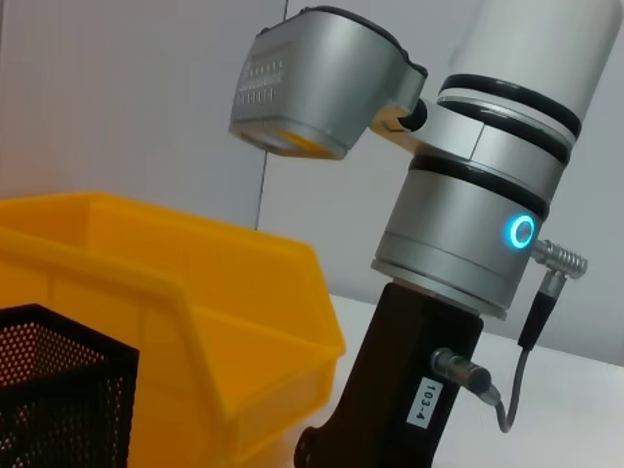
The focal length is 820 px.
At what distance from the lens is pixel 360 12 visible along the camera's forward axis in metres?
0.847

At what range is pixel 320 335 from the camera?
0.521 meters

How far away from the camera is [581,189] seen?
0.807m

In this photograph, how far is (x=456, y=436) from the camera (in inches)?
22.29

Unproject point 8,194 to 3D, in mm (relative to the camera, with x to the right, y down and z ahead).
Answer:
(-197, -26, 546)

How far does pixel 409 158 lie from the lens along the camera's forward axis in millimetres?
850

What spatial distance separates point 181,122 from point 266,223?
217 millimetres

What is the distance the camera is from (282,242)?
529mm

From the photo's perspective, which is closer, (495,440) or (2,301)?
(2,301)

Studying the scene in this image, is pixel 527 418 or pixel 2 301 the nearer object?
pixel 2 301

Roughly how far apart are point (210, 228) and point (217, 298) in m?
0.047

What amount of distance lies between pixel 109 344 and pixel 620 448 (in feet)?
1.308

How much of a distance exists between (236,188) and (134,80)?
228 millimetres

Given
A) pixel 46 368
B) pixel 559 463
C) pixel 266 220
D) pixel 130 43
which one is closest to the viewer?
pixel 46 368

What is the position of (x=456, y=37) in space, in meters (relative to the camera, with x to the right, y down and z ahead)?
(0.145, -0.198, 0.819)

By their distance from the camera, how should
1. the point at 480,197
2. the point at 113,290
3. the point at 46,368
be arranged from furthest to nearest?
the point at 113,290 → the point at 46,368 → the point at 480,197

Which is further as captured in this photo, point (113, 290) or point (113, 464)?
point (113, 290)

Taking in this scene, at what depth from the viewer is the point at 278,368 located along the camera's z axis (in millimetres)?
529

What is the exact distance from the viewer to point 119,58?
0.622 meters

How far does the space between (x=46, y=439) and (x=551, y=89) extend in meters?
0.232

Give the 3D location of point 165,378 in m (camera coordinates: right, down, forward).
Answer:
(-0.075, 0.074, 0.425)

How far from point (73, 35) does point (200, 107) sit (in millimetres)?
191

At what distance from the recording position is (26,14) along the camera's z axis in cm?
52.5
